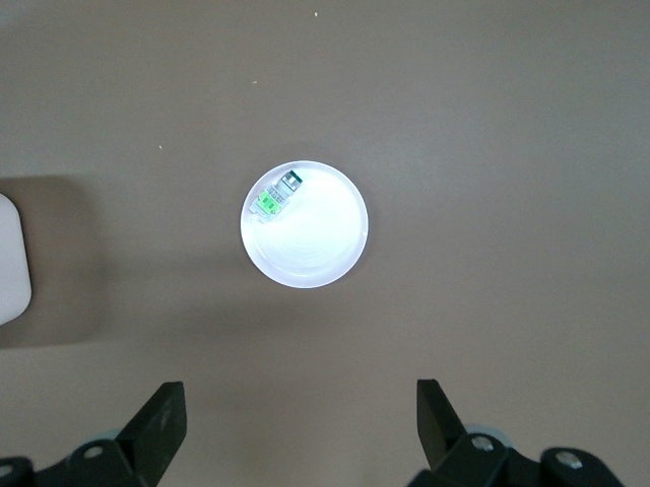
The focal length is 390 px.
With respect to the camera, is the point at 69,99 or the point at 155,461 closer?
the point at 155,461

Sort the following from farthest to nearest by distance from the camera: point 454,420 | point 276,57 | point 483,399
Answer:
point 483,399
point 276,57
point 454,420

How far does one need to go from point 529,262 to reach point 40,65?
0.771 metres

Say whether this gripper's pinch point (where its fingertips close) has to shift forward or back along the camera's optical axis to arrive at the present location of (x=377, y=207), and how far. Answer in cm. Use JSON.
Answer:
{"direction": "forward", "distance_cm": 41.7}

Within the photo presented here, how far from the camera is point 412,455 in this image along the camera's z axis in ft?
2.047

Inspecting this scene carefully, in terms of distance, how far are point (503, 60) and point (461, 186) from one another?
187 mm

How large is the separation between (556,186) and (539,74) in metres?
0.162

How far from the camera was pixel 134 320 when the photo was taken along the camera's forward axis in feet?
1.969

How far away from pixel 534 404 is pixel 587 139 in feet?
1.352

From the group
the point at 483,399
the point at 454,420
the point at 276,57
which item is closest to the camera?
the point at 454,420

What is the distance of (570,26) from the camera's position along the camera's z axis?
552mm

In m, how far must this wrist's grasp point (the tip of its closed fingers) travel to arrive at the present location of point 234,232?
0.447

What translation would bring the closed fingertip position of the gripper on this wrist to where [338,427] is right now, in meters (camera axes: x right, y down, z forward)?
(0.029, 0.229, 0.455)

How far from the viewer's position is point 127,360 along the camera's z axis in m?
0.607

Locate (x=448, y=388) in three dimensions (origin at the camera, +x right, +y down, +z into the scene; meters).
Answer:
(0.189, 0.224, 0.611)

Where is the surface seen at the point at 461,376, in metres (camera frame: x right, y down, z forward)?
(0.209, 0.206, 0.609)

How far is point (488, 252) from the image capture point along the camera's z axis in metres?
0.588

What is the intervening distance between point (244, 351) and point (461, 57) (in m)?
0.540

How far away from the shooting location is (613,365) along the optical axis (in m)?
0.608

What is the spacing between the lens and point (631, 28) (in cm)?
55.2

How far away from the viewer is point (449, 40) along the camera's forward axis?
0.554 m

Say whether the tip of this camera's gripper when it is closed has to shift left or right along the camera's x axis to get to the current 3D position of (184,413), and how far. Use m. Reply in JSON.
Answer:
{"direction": "left", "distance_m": 0.045}

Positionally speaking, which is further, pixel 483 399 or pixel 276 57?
pixel 483 399

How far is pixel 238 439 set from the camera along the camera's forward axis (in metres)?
0.621

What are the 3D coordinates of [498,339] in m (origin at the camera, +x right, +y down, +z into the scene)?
(0.263, 0.146, 0.603)

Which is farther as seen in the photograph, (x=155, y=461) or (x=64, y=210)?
(x=64, y=210)

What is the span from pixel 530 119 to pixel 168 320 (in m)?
0.617
